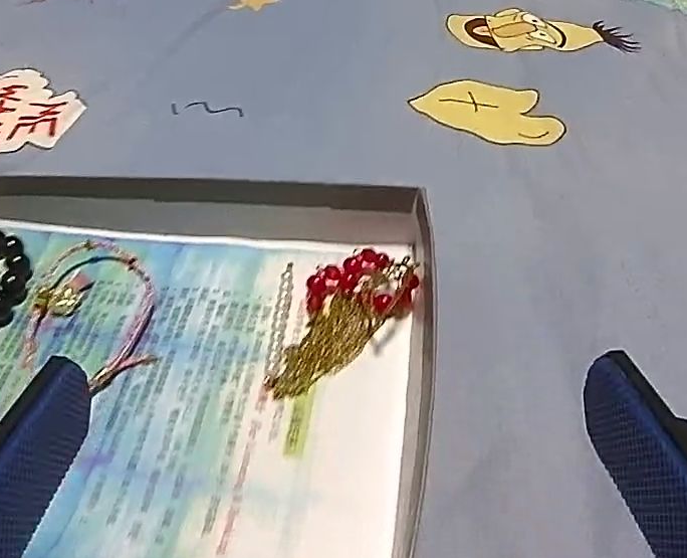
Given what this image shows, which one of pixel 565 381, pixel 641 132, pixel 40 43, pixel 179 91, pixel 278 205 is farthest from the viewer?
pixel 40 43

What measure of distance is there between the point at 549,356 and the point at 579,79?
9.79 inches

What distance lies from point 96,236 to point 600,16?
45.4cm

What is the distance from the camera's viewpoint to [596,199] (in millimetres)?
313

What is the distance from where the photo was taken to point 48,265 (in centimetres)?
29.7

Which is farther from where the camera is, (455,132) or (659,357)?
(455,132)

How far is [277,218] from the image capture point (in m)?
0.290

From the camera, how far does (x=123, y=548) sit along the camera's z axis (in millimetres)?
196

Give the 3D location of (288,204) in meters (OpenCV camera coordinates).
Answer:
(-0.025, -0.034, 0.285)

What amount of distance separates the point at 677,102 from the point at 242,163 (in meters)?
0.304

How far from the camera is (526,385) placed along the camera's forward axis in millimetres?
238

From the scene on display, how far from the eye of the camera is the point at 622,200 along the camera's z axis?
312 millimetres

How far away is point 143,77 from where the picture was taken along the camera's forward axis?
428 millimetres

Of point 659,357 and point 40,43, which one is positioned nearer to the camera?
point 659,357

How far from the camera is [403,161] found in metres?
0.344

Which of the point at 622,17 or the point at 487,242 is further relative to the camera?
the point at 622,17

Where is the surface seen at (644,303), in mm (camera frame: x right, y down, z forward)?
(138, 14, 261)

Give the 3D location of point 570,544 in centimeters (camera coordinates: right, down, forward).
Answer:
(7.8, 9.4, 19.1)

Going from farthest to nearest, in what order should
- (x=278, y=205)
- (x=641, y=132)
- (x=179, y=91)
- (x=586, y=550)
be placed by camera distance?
1. (x=179, y=91)
2. (x=641, y=132)
3. (x=278, y=205)
4. (x=586, y=550)

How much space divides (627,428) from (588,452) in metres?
0.134

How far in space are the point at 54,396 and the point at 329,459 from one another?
0.453 ft

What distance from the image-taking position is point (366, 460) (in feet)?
0.717

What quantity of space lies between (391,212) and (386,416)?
0.095m
